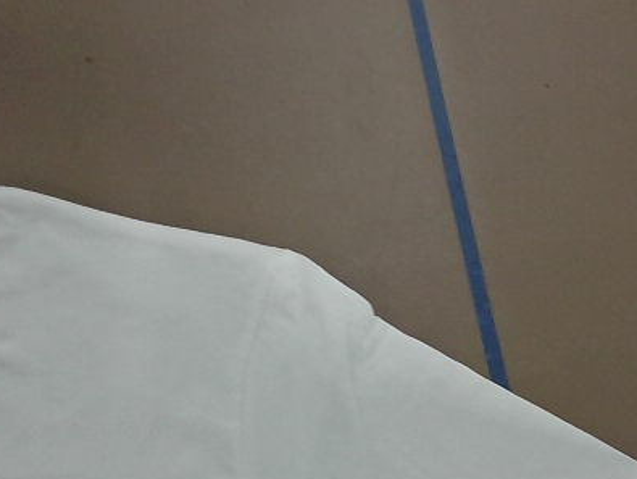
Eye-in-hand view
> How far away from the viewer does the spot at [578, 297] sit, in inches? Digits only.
17.2
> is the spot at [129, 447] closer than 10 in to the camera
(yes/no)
no
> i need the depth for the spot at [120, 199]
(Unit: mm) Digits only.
463
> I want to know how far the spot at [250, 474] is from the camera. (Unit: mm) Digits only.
404
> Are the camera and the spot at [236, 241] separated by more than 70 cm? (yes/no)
no
